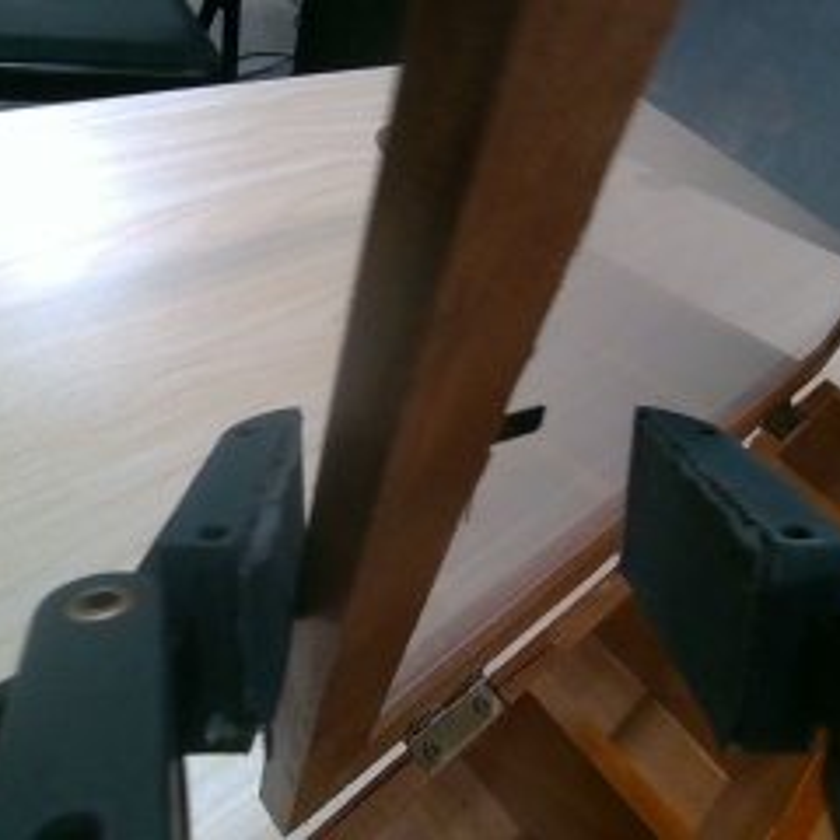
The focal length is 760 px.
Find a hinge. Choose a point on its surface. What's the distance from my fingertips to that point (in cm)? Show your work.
Where the fingertips would meet: at (457, 470), depth ≈ 11.4 cm
Hinge: at (446, 729), depth ≈ 16.2 cm
Ahead = object depth - fingertip depth = 16.2 - 11.4 = 4.8 cm
Right of the fingertips ≈ 0.2 cm
Down from the fingertips ≈ 5.8 cm
Total distance = √(ahead² + right² + down²) = √(4.8² + 0.2² + 5.8²) = 7.5 cm
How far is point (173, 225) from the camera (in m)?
0.33
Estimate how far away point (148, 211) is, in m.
0.33
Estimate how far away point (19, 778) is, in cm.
4.7
